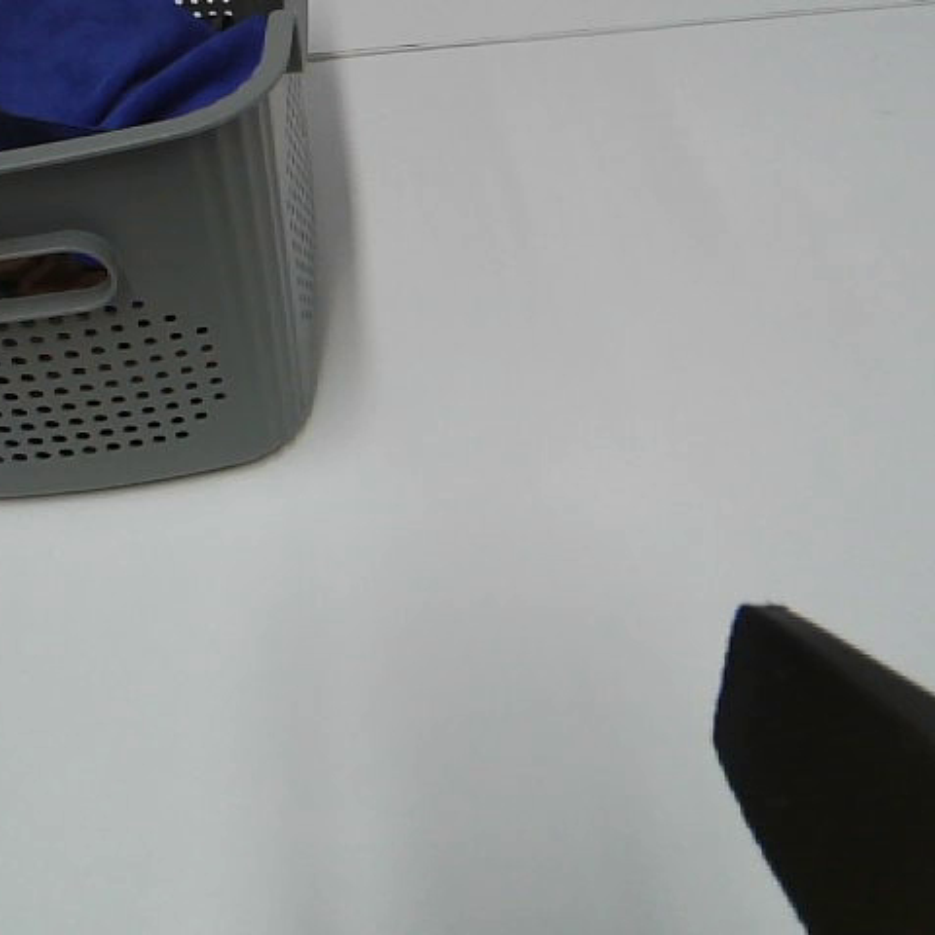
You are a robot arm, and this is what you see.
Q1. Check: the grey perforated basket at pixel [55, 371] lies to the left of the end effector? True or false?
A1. true

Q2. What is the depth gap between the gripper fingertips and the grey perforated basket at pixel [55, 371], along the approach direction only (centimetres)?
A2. About 26.5 cm, forward only.

